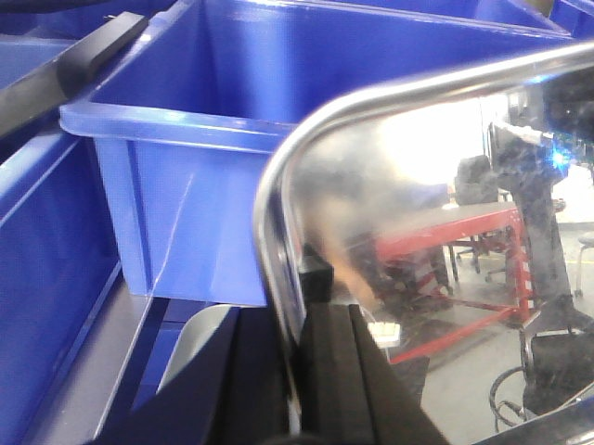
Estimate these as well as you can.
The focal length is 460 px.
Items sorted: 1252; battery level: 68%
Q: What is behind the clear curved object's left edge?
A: A blue plastic bin.
Q: How far into the scene is the blue bin seen at [187, 185], counting from the camera, in cm?
A: 32.2 centimetres.
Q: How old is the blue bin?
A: I can't tell the bin's age from a photo.
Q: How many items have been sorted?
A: 1252 items have been sorted.
Q: What is the distance between the camera and the spot at pixel [66, 394], in cm?
A: 30.7 centimetres.
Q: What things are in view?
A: Blue bins, a clear curved object, a red-framed table, chairs, a black gripper.
Q: Distance of the spot at pixel [457, 394] from the lens, in cm?
A: 15.5 centimetres.
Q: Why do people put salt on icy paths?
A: Salt lowers the freezing point of water, which helps the ice melt.
